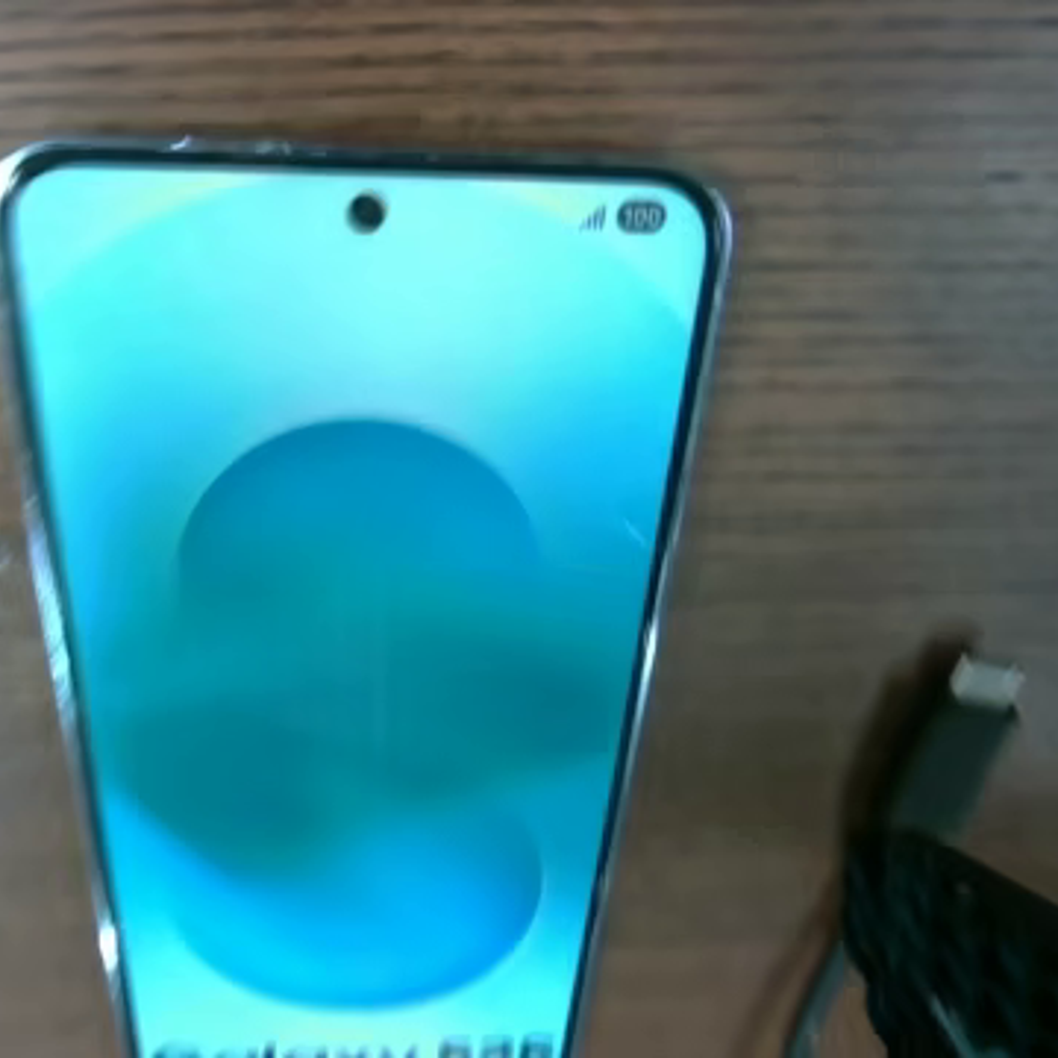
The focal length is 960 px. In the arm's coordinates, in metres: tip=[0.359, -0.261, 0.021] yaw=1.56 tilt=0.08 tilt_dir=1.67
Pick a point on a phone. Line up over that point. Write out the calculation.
Phone: at (357, 351)
Going straight down, the gripper lands at: (398, 715)
Error right in the image ≈ -0.003 m
Error up in the image ≈ 0.046 m
Image right, in the arm's axes = (cos(yaw), sin(yaw)) = (cos(1.56), sin(1.56)) = (0.011, 1.000)
Image up, in the arm's axes = (-sin(yaw), cos(yaw)) = (-1.000, 0.011)
Move = error right × image right + error up × image up = -0.003 × (0.011, 1.000) + 0.046 × (-1.000, 0.011) = (-0.046, -0.002) m
New position = tip + move = (0.359, -0.261) + (-0.046, -0.002) = (0.313, -0.263) m
Distance to move = √((-0.046)² + (-0.002)²) = 0.046 m
Lined up before the move (within 0.02 m)? 0.046 ≥ 0.02, so no
